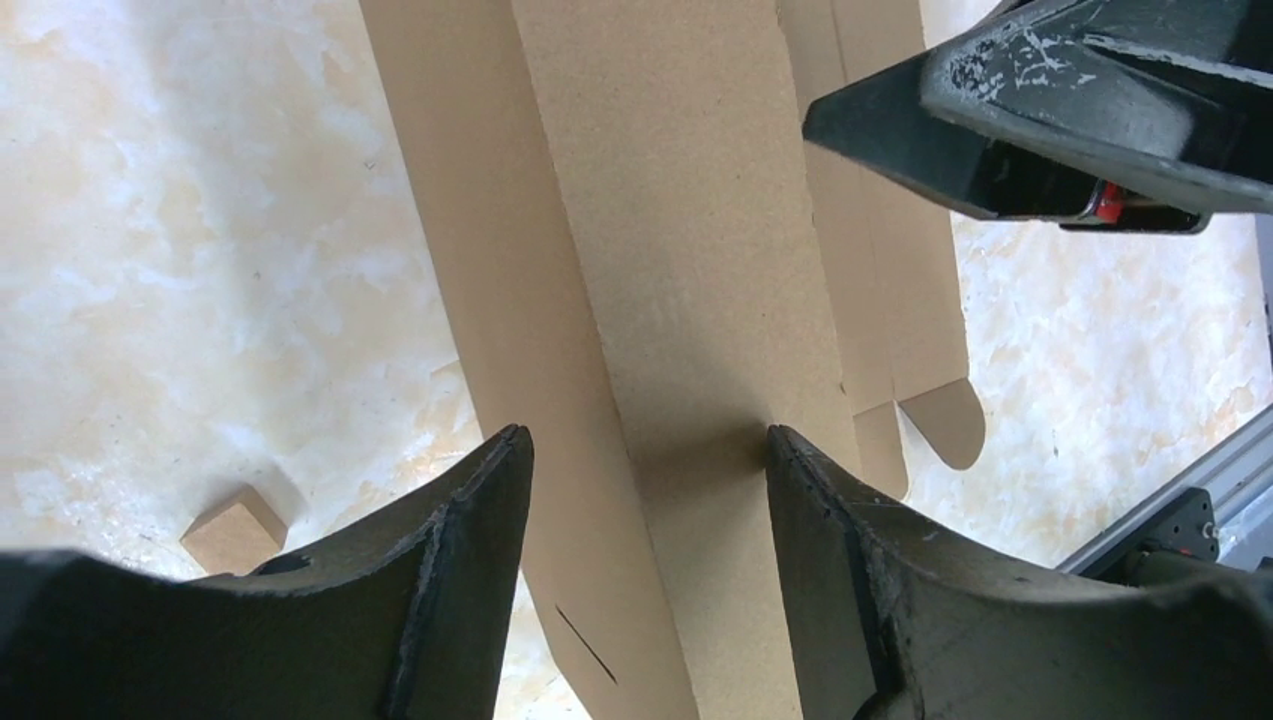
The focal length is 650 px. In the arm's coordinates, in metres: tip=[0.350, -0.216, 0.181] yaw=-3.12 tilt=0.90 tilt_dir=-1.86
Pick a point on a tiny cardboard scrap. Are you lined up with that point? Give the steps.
Tiny cardboard scrap: at (236, 536)
Where the gripper would land if it went straight down: (647, 444)
Gap right in the picture ≈ -0.112 m
Gap up in the picture ≈ -0.050 m
Picture right, in the arm's axes = (cos(yaw), sin(yaw)) = (cos(-3.12), sin(-3.12)) = (-1.000, -0.022)
Picture up, in the arm's axes = (-sin(yaw), cos(yaw)) = (0.022, -1.000)
Move = gap right · picture right + gap up · picture up = -0.112 · (-1.000, -0.022) + (-0.050) · (0.022, -1.000) = (0.111, 0.052) m
Target = tip + move = (0.350, -0.216) + (0.111, 0.052) = (0.461, -0.164) m
Length of the move = √(0.111² + 0.052²) = 0.123 m
Lined up (within 0.02 m)? 0.123 ≥ 0.02, so no
